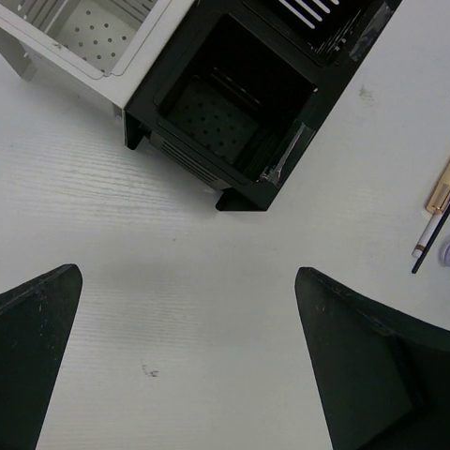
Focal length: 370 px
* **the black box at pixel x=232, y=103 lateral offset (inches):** 1.3 right
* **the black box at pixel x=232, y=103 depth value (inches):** 13.0
